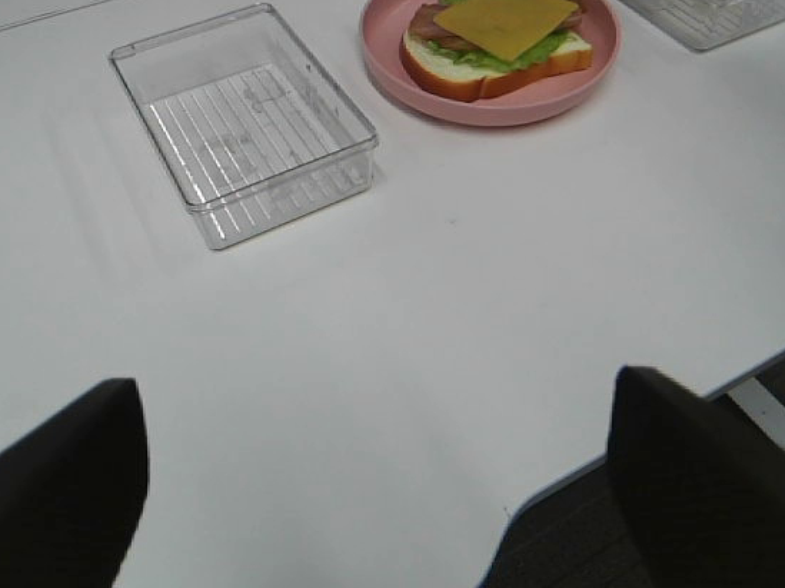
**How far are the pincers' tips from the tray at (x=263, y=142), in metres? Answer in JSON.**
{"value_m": 0.434}

